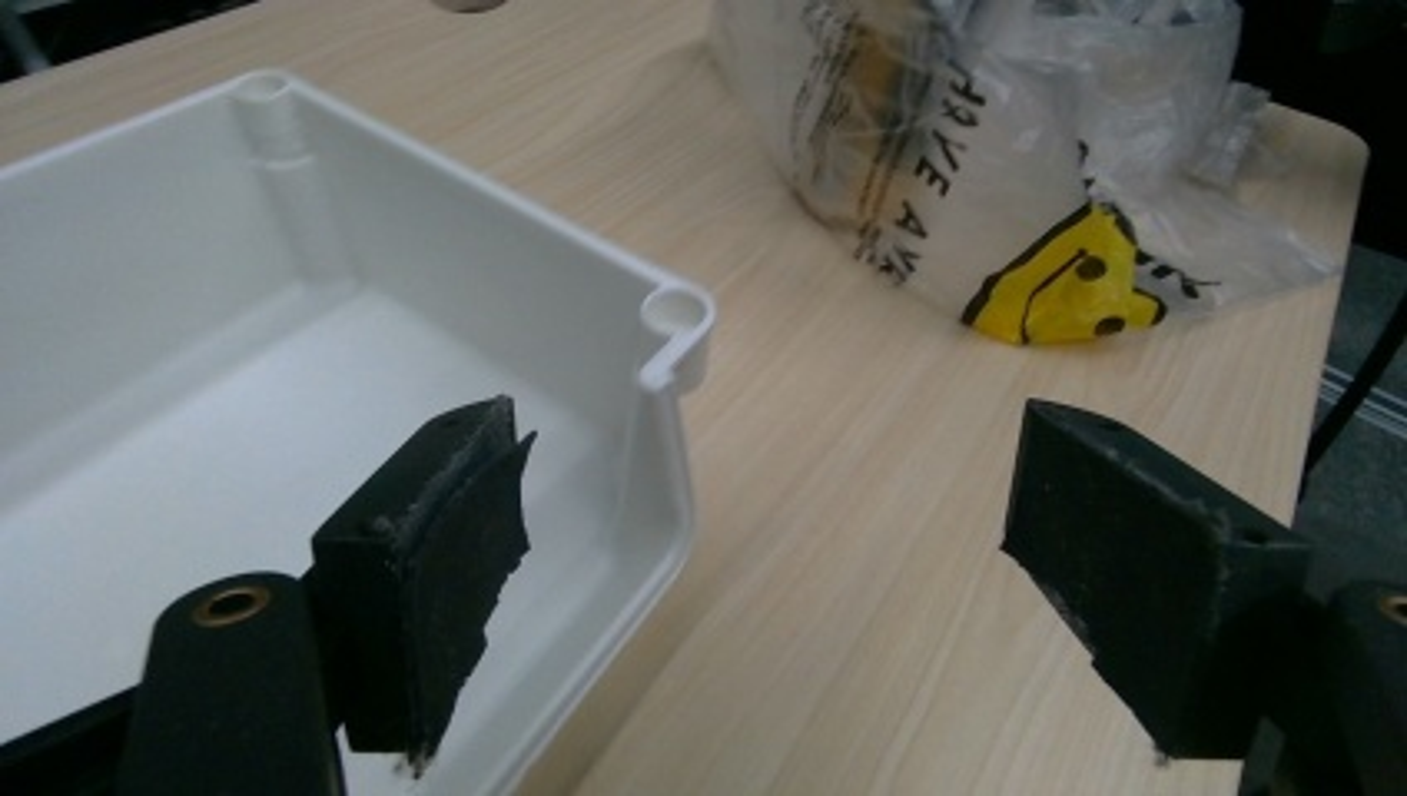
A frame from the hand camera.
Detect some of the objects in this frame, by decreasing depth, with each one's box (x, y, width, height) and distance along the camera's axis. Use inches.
- white plastic bin: [0, 73, 713, 723]; 10.5 in
- clear plastic bag: [713, 0, 621, 345]; 9.9 in

